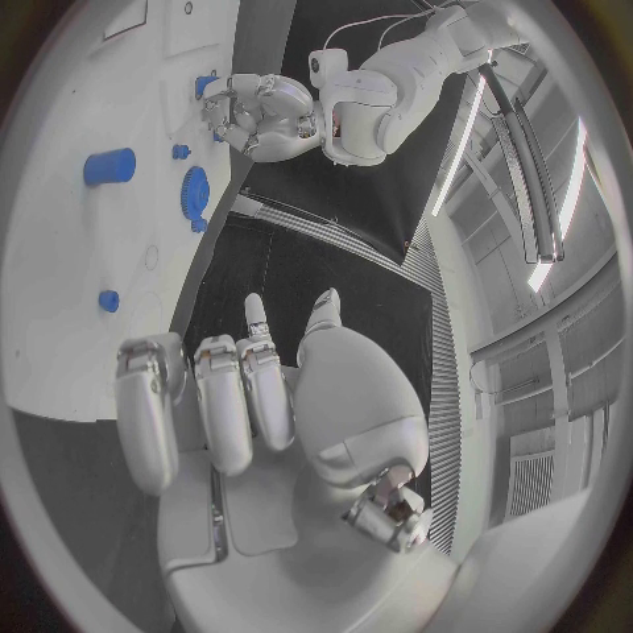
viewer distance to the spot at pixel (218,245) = 74.9 cm
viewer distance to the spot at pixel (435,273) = 150.9 cm
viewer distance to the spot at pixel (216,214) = 31.9 cm
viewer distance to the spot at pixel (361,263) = 101.3 cm
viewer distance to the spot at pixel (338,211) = 104.5 cm
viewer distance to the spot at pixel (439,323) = 129.9 cm
